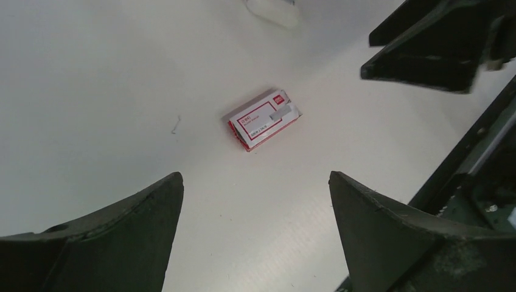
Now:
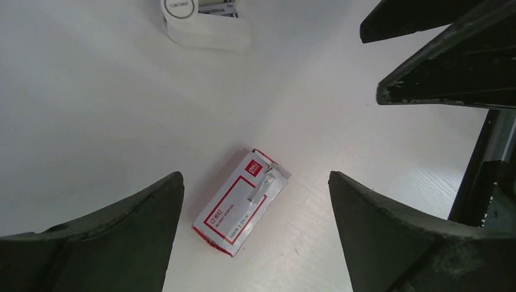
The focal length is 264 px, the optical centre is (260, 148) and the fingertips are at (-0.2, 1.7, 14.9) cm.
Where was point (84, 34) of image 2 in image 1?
out of view
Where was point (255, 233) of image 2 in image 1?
[266, 146]
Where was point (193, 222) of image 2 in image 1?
[230, 117]
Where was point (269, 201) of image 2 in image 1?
[283, 123]
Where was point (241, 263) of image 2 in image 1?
[253, 163]
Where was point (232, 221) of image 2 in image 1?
[255, 126]
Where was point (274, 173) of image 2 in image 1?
[291, 106]
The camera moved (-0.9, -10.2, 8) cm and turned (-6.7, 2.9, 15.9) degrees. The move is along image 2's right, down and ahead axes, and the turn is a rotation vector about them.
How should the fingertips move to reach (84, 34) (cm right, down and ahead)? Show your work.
Match in image 1: out of view, so can't triangulate
Estimated depth ≈ 18.8 cm
Right of the camera ≈ -12.7 cm
Down from the camera ≈ -8.2 cm
Offset = (right, down, depth) - fingertips = (-12.7, -8.2, 18.8) - (-0.2, 1.7, 14.9) = (-12.5, -9.9, 3.9) cm
Between the fingers? no
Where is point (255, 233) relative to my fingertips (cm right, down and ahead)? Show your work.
Match in image 1: (266, 146)
Lens distortion: small
With the camera's turn undone = (266, 146) rotated by (6.7, -2.9, -15.9) degrees = (248, 116)
Parallax in y = 116 - 233 = -117 px
Pixels from centre = 116 - 148 = -32 px
Depth = (focal length * move down - pixels from centre * move ahead) / parallax = (264 * (-10.2) - (-32) * 8) / (-117) = (-2692.8 - (-256)) / (-117) = -2436.8 / (-117) = 20.8 cm
Right of the camera = (x - centre x) * depth / focal length = (255 - 260) * 20.8 / 264 = -0.4 cm
Down from the camera = (y - centre y) * depth / focal length = (233 - 148) * 20.8 / 264 = 6.7 cm
Offset = (right, down, depth) - fingertips = (-0.4, 6.7, 20.8) - (-0.2, 1.7, 14.9) = (-0.2, 5.0, 5.9) cm
Between the fingers? no
